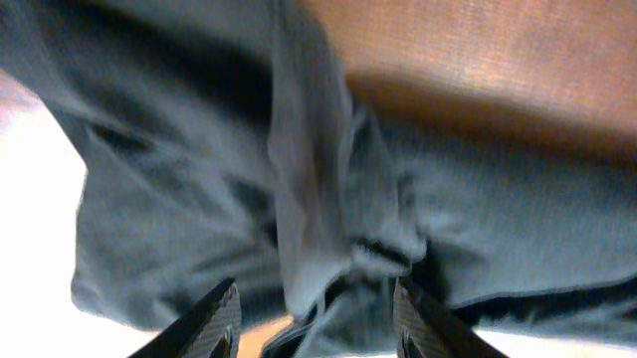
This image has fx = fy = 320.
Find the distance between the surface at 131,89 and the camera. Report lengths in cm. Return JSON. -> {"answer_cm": 13.1}
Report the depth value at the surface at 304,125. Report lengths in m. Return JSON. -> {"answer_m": 0.140}
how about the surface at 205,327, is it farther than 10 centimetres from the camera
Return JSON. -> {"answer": false}
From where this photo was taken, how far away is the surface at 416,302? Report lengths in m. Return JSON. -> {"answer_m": 0.075}
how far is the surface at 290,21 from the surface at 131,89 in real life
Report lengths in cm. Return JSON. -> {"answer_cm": 7.1}
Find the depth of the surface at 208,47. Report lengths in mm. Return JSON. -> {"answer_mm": 127}
